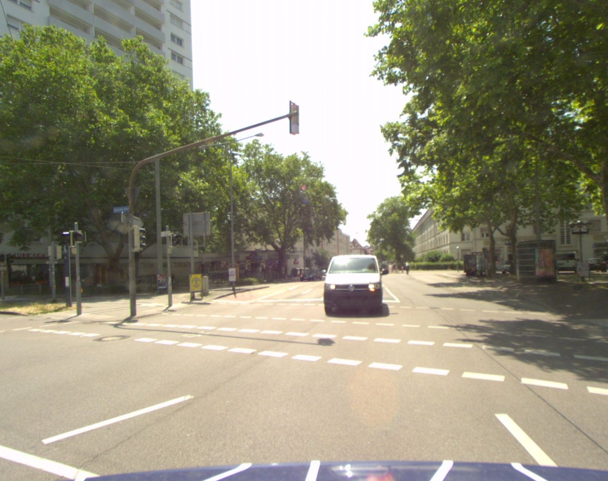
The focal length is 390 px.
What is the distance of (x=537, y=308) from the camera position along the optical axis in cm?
1386

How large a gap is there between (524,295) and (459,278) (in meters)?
18.9

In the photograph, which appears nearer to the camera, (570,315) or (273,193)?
(570,315)

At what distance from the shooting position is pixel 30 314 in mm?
16259

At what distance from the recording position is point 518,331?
946 cm

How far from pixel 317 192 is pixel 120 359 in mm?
45614

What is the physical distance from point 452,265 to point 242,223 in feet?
113

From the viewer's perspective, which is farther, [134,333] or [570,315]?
[570,315]

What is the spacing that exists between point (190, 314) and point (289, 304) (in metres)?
4.48

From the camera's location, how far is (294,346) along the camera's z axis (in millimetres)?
8127

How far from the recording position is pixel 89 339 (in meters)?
10.0

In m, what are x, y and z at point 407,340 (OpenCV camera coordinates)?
(2.28, 2.18, 8.37)

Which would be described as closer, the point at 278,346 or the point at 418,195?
the point at 278,346

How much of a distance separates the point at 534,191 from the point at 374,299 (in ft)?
93.3

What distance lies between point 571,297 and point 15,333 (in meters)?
20.3

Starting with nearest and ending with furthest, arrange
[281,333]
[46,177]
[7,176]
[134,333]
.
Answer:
[281,333] → [134,333] → [46,177] → [7,176]

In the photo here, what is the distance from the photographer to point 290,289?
29461 millimetres

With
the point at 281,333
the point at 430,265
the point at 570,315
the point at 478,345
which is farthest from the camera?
the point at 430,265

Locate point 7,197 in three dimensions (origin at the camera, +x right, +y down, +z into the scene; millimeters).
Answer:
(-19553, -2810, 26825)

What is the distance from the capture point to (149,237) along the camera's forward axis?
163ft

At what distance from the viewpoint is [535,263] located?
79.8ft

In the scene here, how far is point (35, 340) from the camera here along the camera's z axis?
33.8 feet

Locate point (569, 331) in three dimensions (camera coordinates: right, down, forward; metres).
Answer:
(6.79, 2.31, 9.64)
